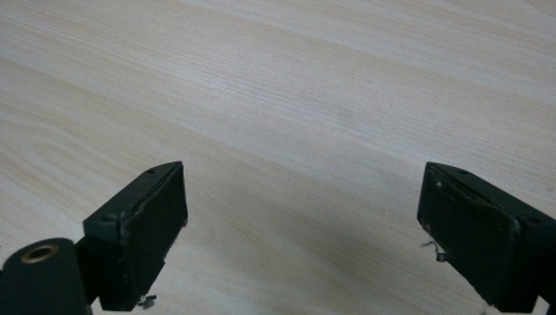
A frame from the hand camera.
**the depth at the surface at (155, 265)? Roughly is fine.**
76 millimeters.

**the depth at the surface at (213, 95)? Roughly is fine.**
166 millimeters.

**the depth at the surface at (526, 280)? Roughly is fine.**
62 millimeters.

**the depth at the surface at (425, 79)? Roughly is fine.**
155 millimeters.

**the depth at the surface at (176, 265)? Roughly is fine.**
139 millimeters.

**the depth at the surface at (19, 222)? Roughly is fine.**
156 millimeters.

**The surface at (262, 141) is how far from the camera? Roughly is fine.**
154 millimeters.

